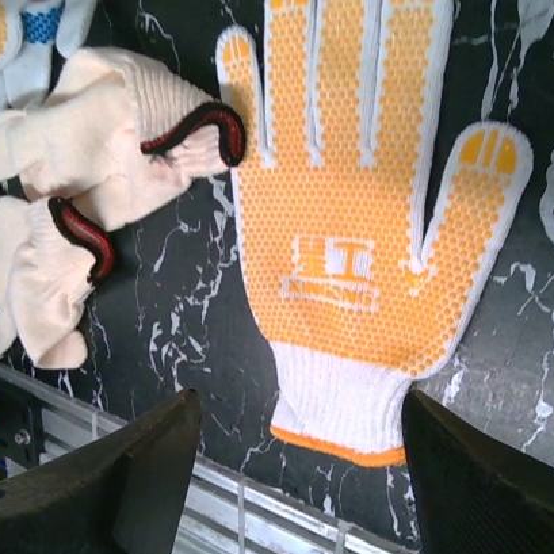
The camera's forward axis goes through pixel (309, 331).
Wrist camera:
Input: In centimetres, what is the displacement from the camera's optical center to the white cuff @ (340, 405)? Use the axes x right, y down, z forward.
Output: (1.6, 3.8, 26.9)
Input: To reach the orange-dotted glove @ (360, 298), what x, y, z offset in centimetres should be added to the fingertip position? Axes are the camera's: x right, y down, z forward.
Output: (2.7, -3.5, 10.2)
